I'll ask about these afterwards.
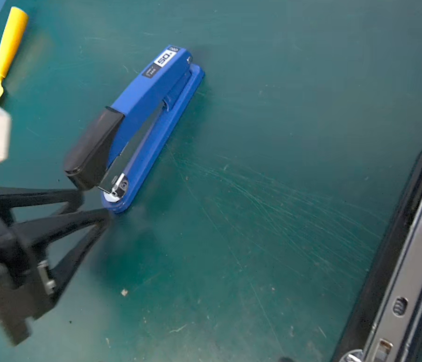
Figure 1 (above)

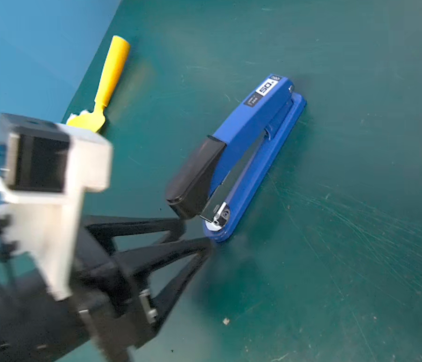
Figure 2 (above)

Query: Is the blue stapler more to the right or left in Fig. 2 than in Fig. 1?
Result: right
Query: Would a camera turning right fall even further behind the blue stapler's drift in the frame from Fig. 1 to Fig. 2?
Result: no
